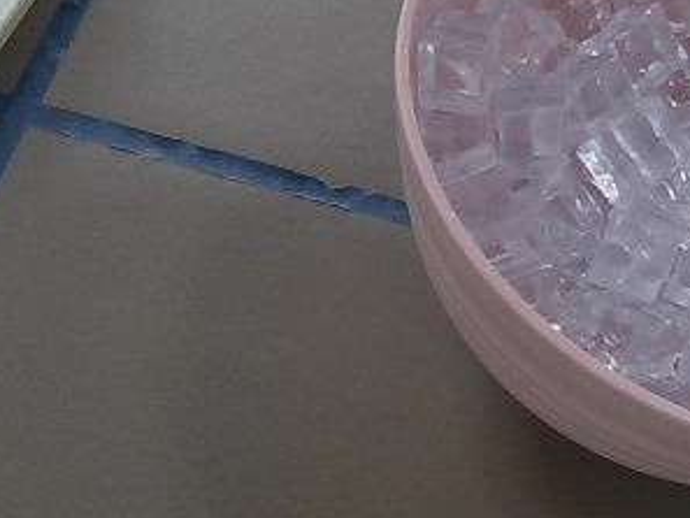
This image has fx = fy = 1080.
distance from camera to the spot at (256, 421) = 12.5 inches.
the spot at (414, 300) observed depth = 13.6 inches.
the spot at (544, 82) depth from viewpoint = 12.4 inches.
the spot at (377, 61) observed depth = 15.6 inches.
d(the spot at (440, 312), the spot at (414, 300)) = 0.4 inches.
